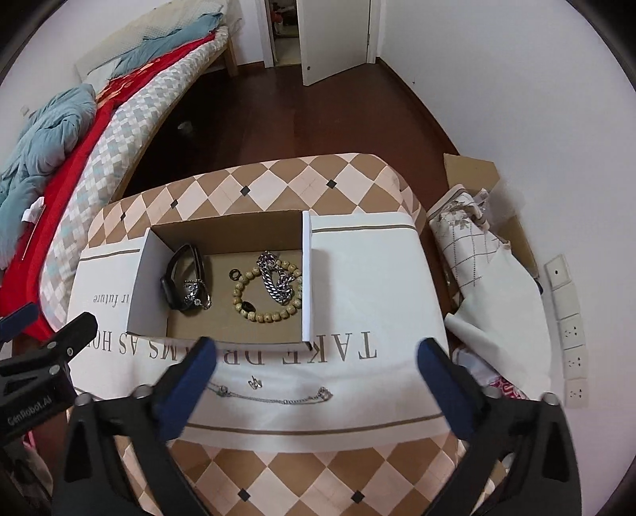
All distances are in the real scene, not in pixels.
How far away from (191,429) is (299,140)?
114.8 cm

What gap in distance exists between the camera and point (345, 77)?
53.78 inches

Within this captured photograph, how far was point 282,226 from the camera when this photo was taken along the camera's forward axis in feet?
0.797

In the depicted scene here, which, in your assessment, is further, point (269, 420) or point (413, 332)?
point (413, 332)

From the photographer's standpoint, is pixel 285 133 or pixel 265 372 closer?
pixel 265 372

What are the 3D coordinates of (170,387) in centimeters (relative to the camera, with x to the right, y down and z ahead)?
(-5.1, 4.1, 6.7)

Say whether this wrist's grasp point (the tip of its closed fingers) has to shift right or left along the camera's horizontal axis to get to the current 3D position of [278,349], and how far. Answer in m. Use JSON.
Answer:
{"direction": "left", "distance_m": 0.036}

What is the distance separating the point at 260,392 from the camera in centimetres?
22.2

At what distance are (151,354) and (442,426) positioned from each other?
343 millimetres

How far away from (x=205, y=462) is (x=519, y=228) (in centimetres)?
92.8

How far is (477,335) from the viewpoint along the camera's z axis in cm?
49.3

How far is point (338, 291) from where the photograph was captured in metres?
0.264

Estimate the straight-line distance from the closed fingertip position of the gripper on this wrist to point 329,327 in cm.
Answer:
12.2

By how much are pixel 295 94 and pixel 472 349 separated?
1.598 m

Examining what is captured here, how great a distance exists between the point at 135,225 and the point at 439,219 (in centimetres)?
70.9

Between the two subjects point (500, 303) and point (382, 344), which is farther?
point (500, 303)

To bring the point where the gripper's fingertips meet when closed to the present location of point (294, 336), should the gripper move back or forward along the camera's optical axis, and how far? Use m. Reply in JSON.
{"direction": "forward", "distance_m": 0.115}

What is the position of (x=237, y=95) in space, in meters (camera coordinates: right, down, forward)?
(-0.537, -1.195, 1.301)

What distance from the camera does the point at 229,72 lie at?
1.447 metres

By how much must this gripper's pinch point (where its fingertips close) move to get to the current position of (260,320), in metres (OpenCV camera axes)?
(-0.059, 0.016, 0.118)

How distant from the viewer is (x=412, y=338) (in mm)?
240

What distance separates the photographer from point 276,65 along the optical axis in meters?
1.526

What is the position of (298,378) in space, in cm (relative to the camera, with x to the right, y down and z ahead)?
(-1.8, 10.8, 22.8)

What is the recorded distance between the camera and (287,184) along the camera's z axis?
12.88 inches

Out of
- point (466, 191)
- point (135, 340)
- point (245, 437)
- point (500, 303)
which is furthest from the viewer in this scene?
point (466, 191)

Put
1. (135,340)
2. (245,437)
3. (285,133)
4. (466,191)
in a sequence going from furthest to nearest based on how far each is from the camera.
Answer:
(285,133) > (466,191) > (135,340) > (245,437)

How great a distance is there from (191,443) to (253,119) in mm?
1408
